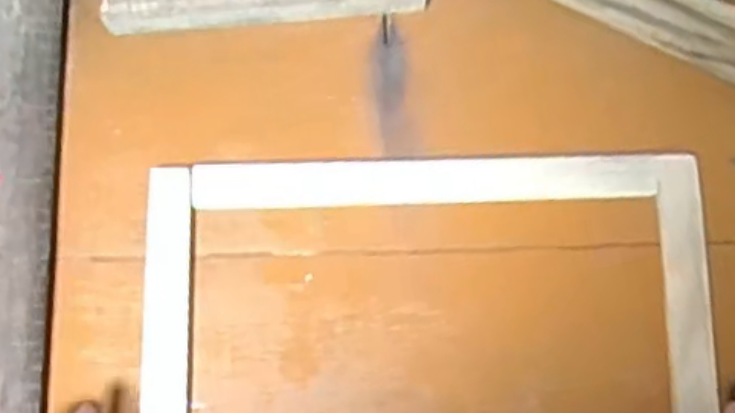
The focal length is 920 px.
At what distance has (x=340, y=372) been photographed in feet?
1.865

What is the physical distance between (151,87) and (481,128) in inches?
8.59

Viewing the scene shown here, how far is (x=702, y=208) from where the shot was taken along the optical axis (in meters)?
0.577

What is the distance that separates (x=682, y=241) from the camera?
574mm

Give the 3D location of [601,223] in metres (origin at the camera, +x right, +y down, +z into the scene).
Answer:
(0.148, 0.011, 0.583)

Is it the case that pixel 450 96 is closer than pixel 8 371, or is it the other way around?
pixel 8 371

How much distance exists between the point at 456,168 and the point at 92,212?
0.236 m

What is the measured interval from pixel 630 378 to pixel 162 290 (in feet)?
0.966

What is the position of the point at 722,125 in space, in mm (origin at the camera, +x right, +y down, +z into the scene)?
(229, -52, 597)

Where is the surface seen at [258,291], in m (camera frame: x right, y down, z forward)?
(-0.069, 0.054, 0.577)

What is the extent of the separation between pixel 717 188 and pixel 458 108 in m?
0.177

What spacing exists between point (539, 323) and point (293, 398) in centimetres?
16.0

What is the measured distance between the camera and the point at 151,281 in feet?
1.878

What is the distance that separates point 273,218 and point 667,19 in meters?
0.283

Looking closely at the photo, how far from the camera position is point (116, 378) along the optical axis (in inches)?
22.31

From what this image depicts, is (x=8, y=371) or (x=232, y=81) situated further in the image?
(x=232, y=81)

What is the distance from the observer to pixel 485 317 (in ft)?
1.884

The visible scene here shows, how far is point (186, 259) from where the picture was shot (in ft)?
1.895

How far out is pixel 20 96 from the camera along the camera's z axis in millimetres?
586

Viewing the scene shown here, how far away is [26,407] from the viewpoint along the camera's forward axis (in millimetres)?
550
